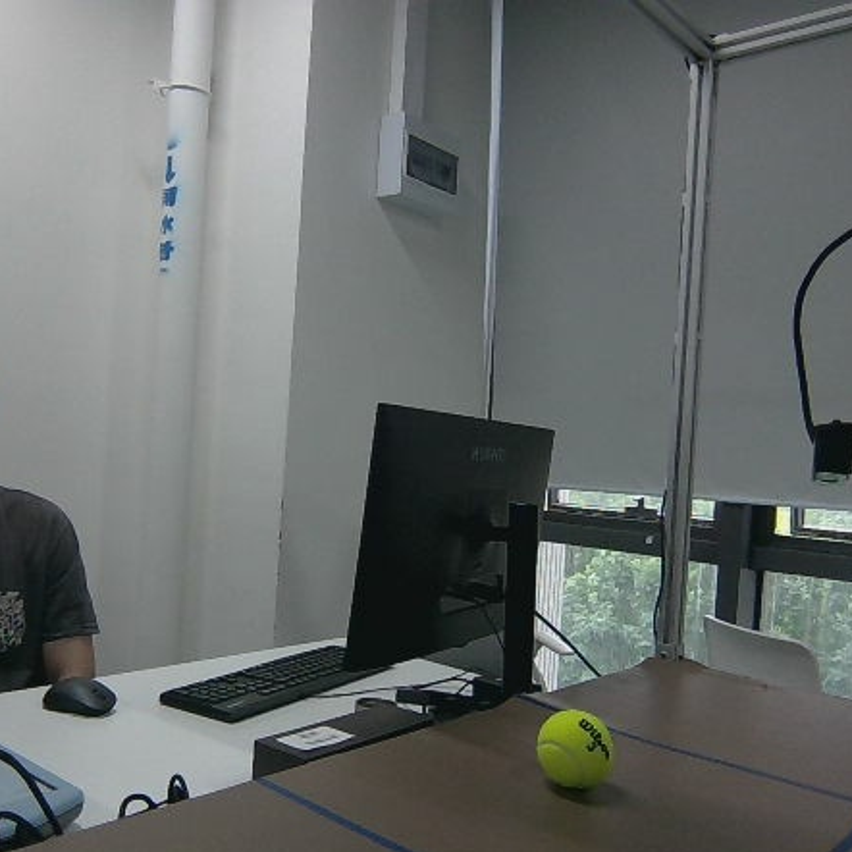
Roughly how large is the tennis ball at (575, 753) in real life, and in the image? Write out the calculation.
True size ≈ 6.7 cm
Edge pixels: (575, 710), (575, 787)
Apparent size = 787 − 710 = 77 px
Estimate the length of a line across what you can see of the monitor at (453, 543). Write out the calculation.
True size ≈ 31.8 cm
Edge pixels: (439, 653), (470, 418)
Apparent size = √((470 − 439)² + (653 − 418)²) = 237 px
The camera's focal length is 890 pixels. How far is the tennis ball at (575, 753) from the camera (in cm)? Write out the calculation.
Distance = focal length × true size / apparent size = 890 × 6.7 / 77 = 77.4 cm
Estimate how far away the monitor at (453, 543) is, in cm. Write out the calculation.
Distance = focal length × true size / apparent size = 890 × 31.8 / 237 = 119.4 cm
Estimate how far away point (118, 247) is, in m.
2.558
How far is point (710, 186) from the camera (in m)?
1.353
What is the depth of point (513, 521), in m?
1.227
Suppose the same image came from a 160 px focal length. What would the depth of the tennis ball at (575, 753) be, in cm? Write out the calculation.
Distance = focal length × true size / apparent size = 160 × 6.7 / 77 = 13.9 cm
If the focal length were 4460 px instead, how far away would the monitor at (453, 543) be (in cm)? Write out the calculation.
Distance = focal length × true size / apparent size = 4460 × 31.8 / 237 = 598.4 cm
